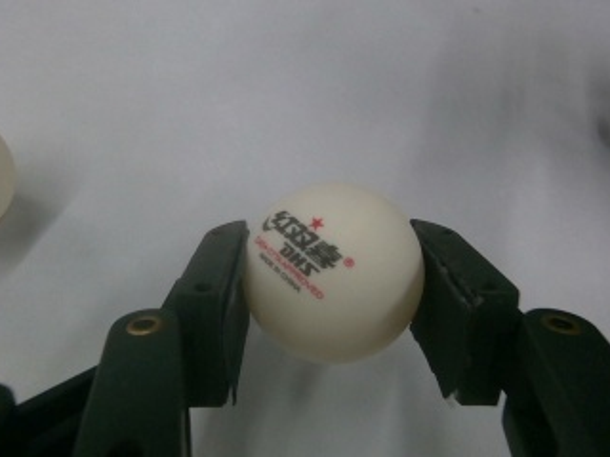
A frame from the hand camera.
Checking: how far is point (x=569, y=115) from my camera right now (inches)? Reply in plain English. 8.3 inches from the camera.
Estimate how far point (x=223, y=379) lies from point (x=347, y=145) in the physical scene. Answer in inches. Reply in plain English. About 4.7 inches apart.
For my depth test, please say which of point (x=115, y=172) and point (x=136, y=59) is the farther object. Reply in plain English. I think point (x=136, y=59).
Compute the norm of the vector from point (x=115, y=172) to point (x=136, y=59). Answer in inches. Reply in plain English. It comes to 2.4 inches.
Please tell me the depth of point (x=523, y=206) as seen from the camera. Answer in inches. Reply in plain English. It's about 6.7 inches away.
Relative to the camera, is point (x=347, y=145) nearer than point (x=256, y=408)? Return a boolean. False
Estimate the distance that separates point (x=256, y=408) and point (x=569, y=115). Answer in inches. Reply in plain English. Around 8.1 inches.
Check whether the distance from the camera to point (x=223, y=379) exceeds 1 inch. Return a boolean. True
